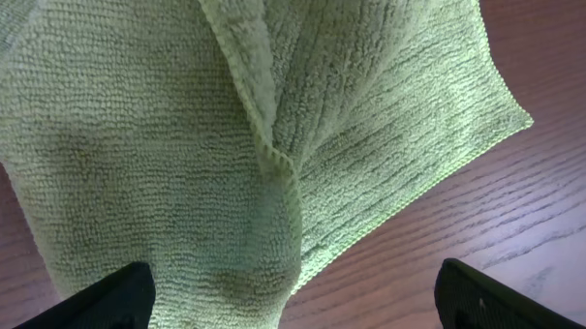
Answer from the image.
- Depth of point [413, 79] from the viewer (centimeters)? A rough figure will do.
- 15 centimeters.
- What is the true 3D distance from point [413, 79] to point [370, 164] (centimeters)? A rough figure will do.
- 4 centimeters.
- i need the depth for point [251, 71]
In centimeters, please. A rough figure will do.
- 10 centimeters.
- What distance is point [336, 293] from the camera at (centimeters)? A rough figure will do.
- 15 centimeters.
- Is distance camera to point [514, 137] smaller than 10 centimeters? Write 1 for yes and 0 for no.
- 0
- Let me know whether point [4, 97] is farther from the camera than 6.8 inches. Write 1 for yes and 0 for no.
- 0
